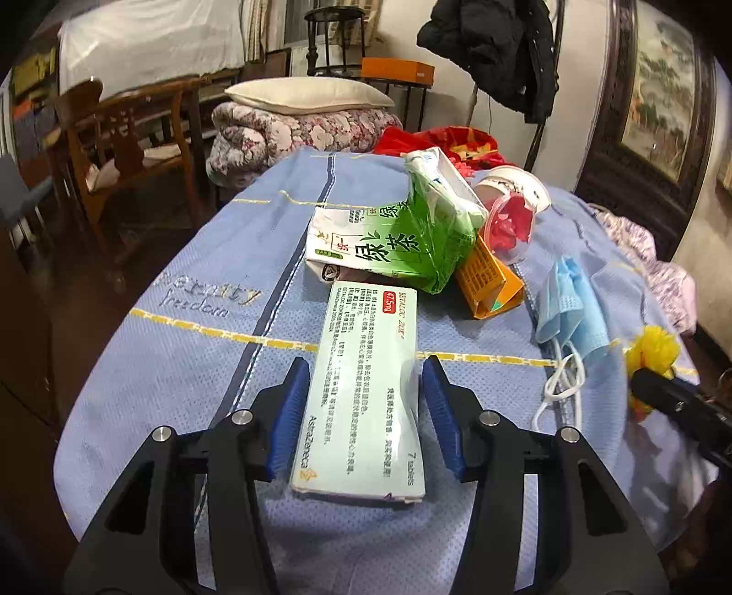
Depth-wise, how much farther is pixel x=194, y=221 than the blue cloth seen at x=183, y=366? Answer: 81.9 cm.
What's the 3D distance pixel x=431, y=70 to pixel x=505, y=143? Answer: 54.9 cm.
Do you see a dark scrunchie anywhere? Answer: No.
